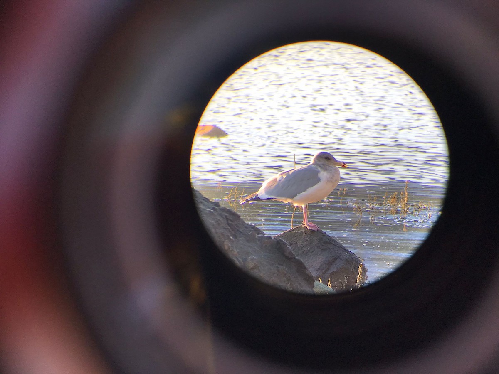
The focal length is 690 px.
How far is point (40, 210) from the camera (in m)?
2.018
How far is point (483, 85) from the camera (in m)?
2.098
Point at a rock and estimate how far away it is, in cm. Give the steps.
Location: (253, 248)
Edge pixels: (192, 192), (312, 292)
Span in pixels = √((312 − 192)² + (292 − 192)²) = 156 px
Physical span ≈ 67.6 cm
Distance from the camera = focal length × physical span ÷ span in pixels = 690 × 67.6 ÷ 156 = 299.0 cm
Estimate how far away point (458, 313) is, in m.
2.198
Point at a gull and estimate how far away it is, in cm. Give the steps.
Location: (302, 184)
Edge pixels: (241, 203), (347, 166)
Span in pixels = √((347 − 241)² + (203 − 166)²) = 112 px
Physical span ≈ 57.9 cm
Distance from the camera = focal length × physical span ÷ span in pixels = 690 × 57.9 ÷ 112 = 356.7 cm
